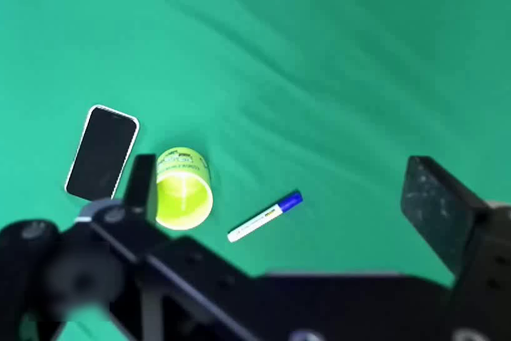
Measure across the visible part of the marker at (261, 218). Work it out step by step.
Real size ≈ 13.7 cm
Endpoints: (228, 240), (301, 194)
Size in pixels = sqrt((301 - 228)^2 + (240 - 194)^2) = 86 px
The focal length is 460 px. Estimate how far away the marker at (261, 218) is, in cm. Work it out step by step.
Depth = focal length * real size / size in pixels = 460 * 13.7 / 86 = 73.3 cm
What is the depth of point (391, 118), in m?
0.689
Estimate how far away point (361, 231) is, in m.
0.744
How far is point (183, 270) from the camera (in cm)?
8.8
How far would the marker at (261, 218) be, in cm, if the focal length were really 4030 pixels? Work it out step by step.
Depth = focal length * real size / size in pixels = 4030 * 13.7 / 86 = 642.0 cm
